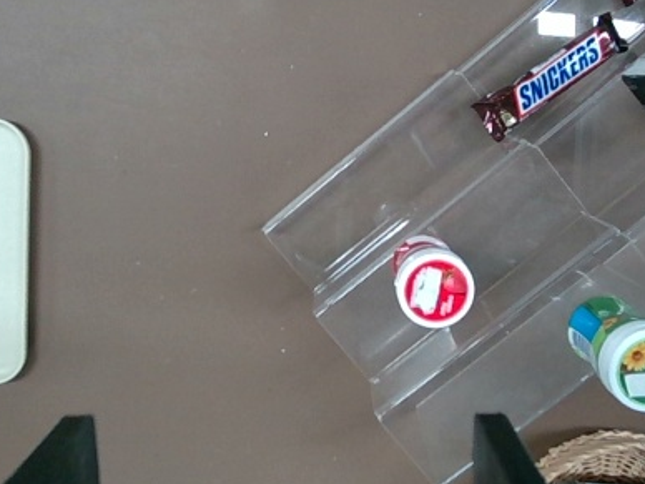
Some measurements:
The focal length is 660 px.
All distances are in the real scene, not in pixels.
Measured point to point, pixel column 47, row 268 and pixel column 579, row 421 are 515 mm apart.
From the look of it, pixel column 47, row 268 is 628 mm from the camera.
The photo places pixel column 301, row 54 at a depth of 576 mm.
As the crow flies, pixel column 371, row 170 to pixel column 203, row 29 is 196 mm.
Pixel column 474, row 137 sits 584 mm from the camera.
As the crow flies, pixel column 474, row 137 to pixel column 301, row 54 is 171 mm.
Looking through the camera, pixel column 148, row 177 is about 605 mm away.
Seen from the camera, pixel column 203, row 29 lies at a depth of 576 mm.
